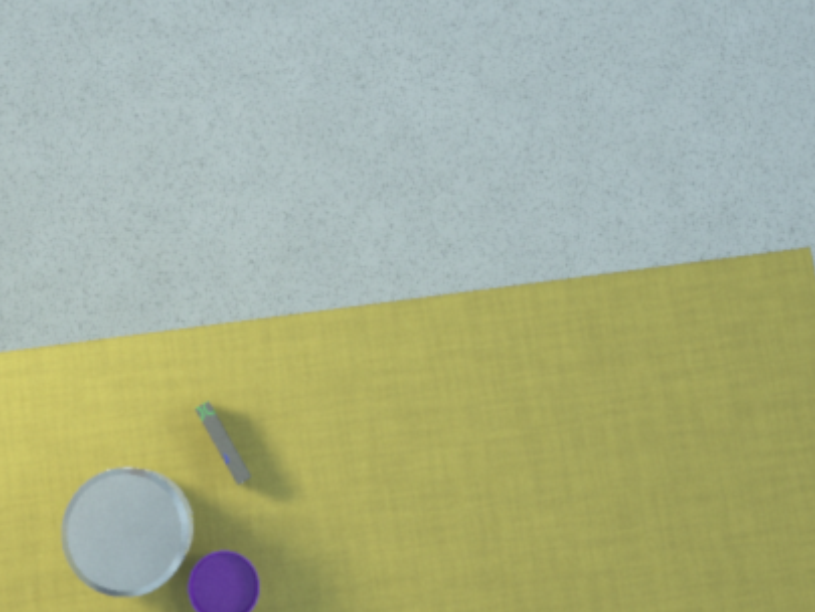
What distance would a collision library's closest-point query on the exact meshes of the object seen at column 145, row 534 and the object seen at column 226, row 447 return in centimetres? ~3.3 cm.
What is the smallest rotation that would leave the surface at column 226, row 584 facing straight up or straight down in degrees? ~0 deg.
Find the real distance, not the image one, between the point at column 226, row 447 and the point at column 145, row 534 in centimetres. ~10.1 cm.
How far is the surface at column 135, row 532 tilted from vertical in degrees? ~90 deg.
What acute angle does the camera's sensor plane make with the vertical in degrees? ~79 deg.
